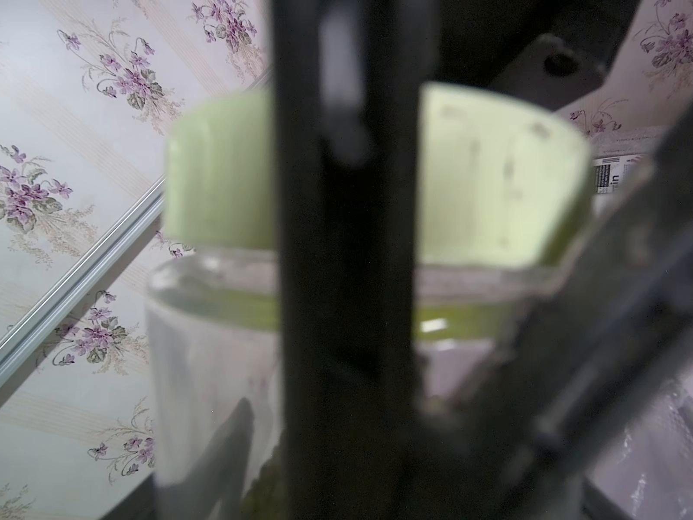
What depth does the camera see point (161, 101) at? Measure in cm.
It's roughly 53.1 centimeters from the lens.
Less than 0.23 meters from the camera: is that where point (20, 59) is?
no
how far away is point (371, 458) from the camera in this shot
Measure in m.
0.043 meters, roughly.
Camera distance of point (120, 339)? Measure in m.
Maybe 0.516 meters.
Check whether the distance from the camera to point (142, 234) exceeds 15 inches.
yes
